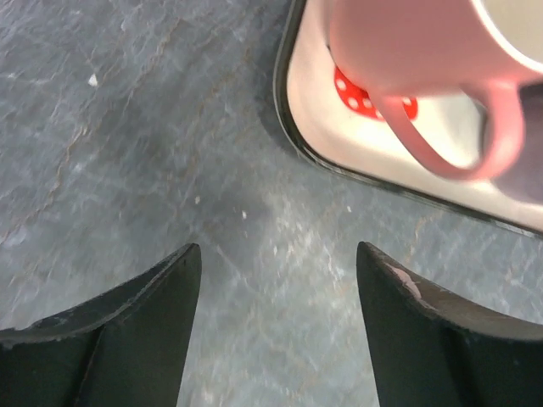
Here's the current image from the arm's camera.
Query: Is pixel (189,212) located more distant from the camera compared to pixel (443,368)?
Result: yes
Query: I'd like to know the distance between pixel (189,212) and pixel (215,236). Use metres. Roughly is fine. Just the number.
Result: 0.02
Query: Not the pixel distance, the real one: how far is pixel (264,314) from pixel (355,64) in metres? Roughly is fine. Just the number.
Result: 0.14
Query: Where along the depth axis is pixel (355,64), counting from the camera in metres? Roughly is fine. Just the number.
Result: 0.18
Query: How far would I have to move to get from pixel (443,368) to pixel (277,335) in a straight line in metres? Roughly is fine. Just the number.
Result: 0.15
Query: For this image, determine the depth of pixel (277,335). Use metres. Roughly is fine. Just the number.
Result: 0.21
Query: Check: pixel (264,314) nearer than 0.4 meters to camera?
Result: yes
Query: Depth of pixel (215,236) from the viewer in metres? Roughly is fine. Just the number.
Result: 0.19
